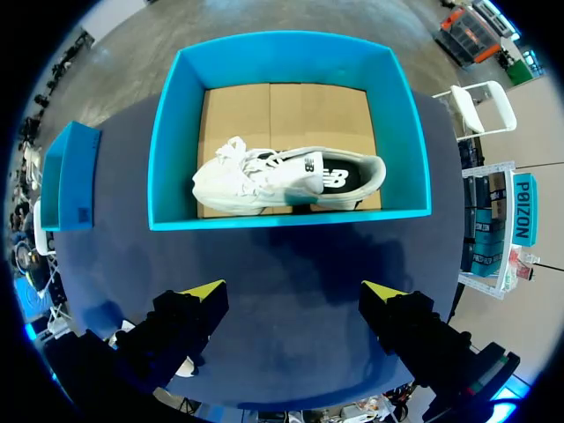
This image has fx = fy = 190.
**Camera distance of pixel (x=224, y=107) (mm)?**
309 mm.

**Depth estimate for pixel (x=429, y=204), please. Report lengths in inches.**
8.1 in.

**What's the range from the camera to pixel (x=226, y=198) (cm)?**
25.2 cm.

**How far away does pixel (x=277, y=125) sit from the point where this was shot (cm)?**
32.0 cm.

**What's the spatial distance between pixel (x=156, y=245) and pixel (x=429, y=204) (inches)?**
19.7 in.

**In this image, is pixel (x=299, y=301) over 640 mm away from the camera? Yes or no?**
No.

